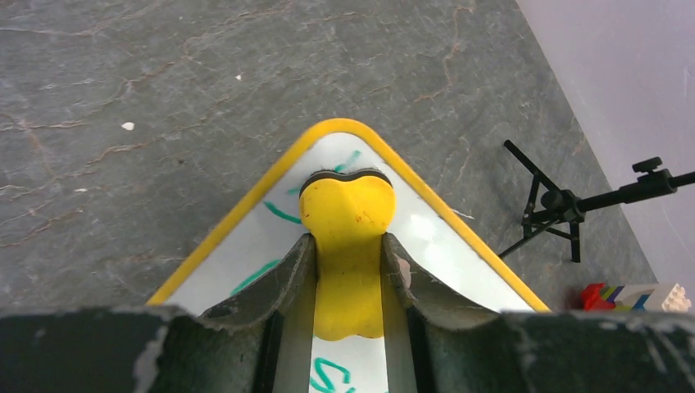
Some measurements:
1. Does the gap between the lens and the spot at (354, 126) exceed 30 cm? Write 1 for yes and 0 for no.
0
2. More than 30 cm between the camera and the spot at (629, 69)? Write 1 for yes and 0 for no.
1
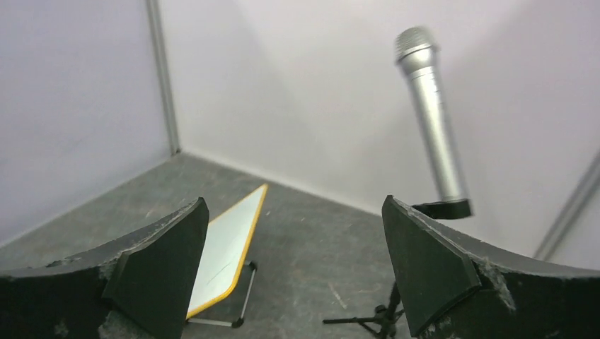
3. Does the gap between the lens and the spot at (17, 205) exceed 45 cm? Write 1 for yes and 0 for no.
1
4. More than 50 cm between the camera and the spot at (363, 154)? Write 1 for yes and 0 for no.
1
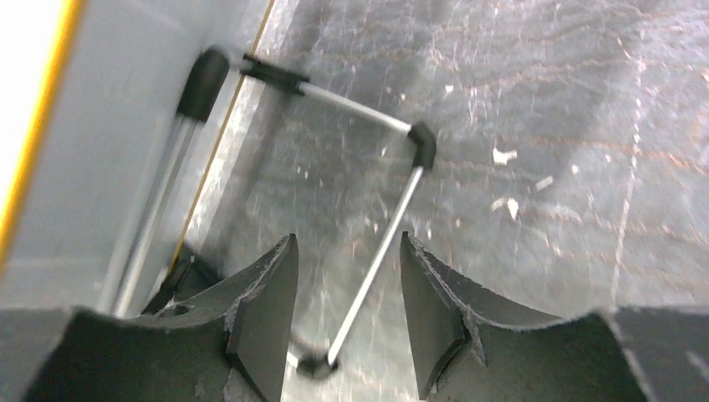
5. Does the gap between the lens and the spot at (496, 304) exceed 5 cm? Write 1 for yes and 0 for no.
1
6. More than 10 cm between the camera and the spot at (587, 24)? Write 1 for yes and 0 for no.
1
